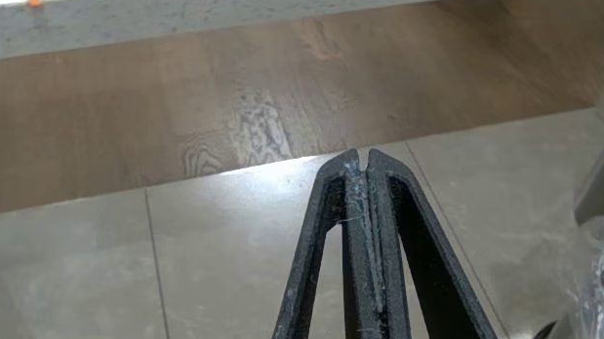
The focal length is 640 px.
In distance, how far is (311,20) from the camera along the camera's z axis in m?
1.928

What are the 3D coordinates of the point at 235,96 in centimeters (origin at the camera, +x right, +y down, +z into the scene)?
(-17.2, -18.5, 167.7)

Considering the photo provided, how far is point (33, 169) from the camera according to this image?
4.832ft

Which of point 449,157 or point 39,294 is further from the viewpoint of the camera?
point 449,157

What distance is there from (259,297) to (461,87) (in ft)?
2.788

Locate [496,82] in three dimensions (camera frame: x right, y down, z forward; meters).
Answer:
(0.527, -0.233, 1.737)

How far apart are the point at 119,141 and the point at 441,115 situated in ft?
2.635

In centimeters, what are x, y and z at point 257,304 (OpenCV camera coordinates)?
(-8.6, 26.2, 121.8)

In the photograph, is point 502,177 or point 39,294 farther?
point 502,177

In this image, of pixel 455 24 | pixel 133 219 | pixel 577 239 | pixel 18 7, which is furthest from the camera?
pixel 455 24

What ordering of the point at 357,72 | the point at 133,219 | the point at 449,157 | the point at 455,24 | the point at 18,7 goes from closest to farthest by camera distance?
the point at 18,7 < the point at 133,219 < the point at 449,157 < the point at 357,72 < the point at 455,24

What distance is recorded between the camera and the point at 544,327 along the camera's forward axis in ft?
3.906

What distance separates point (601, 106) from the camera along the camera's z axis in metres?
1.606

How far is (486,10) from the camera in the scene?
1.989 m

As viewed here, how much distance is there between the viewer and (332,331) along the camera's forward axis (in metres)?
1.170

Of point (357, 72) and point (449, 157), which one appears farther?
point (357, 72)

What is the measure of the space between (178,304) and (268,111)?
60.5 cm

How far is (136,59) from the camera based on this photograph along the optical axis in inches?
69.98

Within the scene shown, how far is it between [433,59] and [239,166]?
26.40 inches

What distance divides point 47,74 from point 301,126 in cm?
70.5

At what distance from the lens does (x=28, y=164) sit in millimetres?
1488

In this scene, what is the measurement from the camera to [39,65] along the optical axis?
1751 mm

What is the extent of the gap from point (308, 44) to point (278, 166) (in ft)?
1.671
